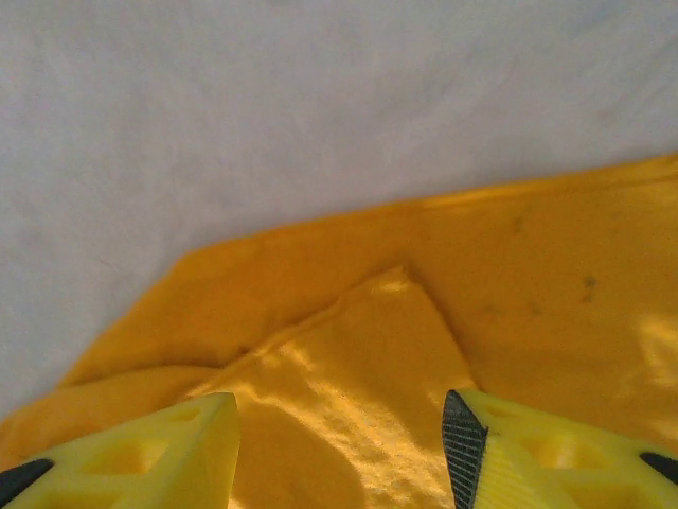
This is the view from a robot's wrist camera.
(1) If I'm looking through this camera, how far away is the orange-yellow t-shirt at <477, 287>? Use inches. Just the number.
Solution: 6.9
(2) Between the orange-yellow t-shirt at <477, 287> and pixel <361, 164>, what's the distance? Use inches. Just the number.
Solution: 2.9
(3) which is deeper pixel <458, 278> or pixel <233, 229>
Solution: pixel <233, 229>
(4) Compute the depth of pixel <361, 164> in camera coordinates. Use inches. Just the number.
Solution: 7.2
(5) distance from camera to pixel <405, 65>? Use inches. Just the number.
Solution: 6.7
(6) From the camera's viewpoint, is pixel <595, 362> closer in than pixel <126, 98>?
Solution: Yes
